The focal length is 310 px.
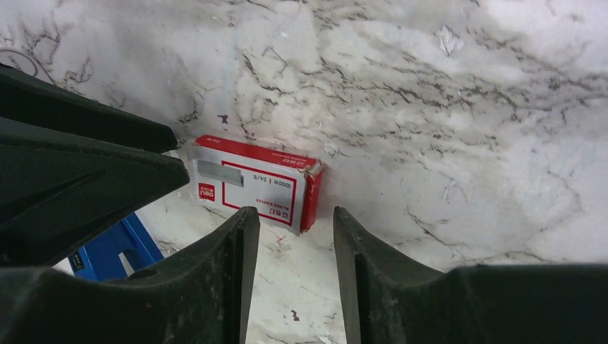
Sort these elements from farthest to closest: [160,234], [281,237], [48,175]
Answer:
1. [160,234]
2. [281,237]
3. [48,175]

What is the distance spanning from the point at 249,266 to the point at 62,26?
188 millimetres

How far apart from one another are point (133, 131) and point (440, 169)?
155 millimetres

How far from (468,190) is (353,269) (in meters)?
0.089

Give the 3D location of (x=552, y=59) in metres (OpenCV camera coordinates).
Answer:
(0.092, -0.043, 0.114)

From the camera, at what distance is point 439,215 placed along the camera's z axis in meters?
0.150

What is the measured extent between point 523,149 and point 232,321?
0.130 metres

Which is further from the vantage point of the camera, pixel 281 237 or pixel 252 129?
pixel 281 237

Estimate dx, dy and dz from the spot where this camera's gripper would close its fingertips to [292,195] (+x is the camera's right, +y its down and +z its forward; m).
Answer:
(-0.001, -0.008, 0.005)

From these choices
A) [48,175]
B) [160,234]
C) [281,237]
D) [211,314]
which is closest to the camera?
[211,314]

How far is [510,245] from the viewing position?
0.473 feet

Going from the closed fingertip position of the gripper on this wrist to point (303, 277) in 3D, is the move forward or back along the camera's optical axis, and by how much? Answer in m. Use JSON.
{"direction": "forward", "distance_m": 0.045}

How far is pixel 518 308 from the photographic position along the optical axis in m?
0.031

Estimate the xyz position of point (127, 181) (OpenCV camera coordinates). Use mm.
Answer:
(-78, 3, 134)

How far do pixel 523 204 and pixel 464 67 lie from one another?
0.217 feet

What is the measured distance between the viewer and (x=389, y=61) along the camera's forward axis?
0.436 feet

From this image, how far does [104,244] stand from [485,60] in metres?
0.240

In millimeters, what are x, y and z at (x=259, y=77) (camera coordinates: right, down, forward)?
(-23, -48, 155)

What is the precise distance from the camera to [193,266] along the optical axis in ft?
0.253

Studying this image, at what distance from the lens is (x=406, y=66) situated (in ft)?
0.431

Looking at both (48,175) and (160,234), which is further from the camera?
(160,234)

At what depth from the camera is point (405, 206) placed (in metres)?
0.155

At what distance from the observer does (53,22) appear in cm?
18.6

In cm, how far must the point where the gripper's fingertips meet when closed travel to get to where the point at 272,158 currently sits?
3.1

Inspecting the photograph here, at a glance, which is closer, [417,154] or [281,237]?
[417,154]

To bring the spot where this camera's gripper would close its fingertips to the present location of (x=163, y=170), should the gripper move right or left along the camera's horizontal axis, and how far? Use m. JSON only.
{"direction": "left", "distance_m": 0.059}

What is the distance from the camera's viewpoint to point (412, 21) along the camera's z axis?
0.409 feet
